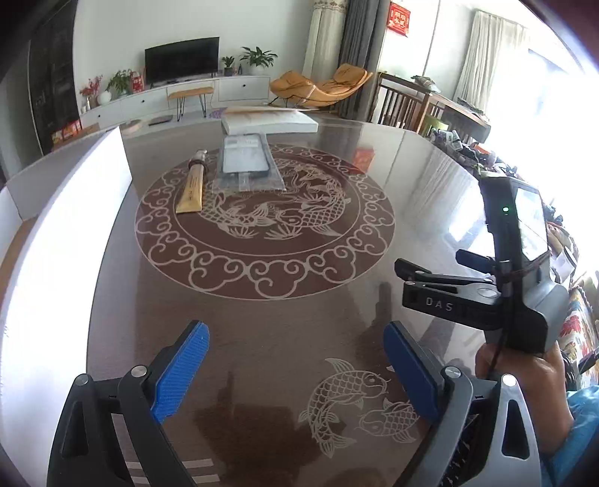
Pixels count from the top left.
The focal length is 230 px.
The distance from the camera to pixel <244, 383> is 15 centimeters.
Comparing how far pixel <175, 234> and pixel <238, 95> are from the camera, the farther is pixel <238, 95>.
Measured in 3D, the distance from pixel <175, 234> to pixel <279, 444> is 23 centimeters.
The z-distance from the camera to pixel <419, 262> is 25 centimeters.
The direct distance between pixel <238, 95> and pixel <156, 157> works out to 261 centimeters.
